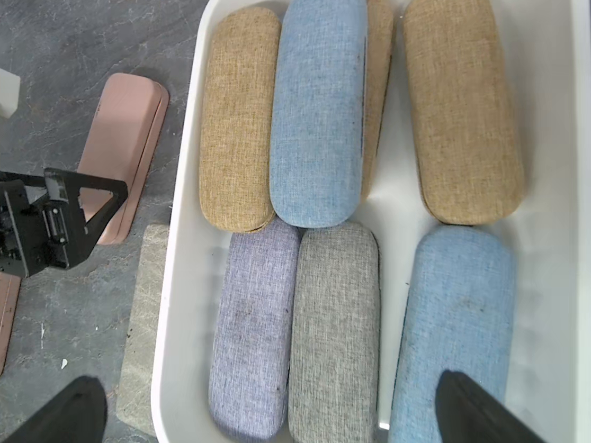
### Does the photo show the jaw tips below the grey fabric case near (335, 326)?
Yes

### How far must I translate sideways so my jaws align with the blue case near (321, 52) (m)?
Right 0.03 meters

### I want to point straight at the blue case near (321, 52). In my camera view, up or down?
Up

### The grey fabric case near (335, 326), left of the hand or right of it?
Right

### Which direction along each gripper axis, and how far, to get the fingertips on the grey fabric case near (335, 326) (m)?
Right 0.04 meters; down 0.10 meters; forward 0.11 meters

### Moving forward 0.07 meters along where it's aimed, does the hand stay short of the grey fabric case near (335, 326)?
Yes

